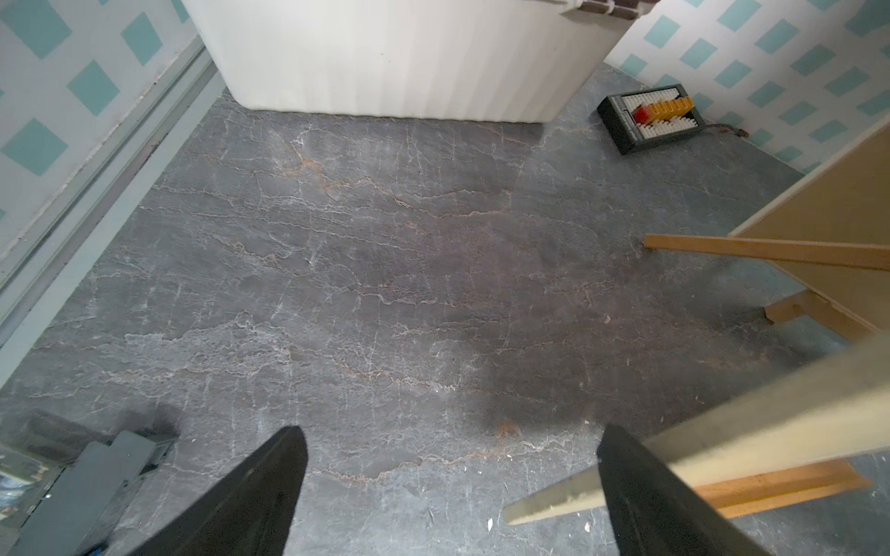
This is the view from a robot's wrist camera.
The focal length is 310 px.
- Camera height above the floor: 9.5 in
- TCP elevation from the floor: 5.5 in
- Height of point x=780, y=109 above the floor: 1.2 in
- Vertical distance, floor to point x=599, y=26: 4.5 in
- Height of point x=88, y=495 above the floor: 0.9 in
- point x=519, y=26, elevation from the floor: 4.1 in
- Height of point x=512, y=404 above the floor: 0.0 in
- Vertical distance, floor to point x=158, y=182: 0.0 in
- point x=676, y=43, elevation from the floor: 1.4 in
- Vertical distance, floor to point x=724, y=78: 1.2 in
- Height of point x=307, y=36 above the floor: 3.0 in
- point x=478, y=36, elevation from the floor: 3.7 in
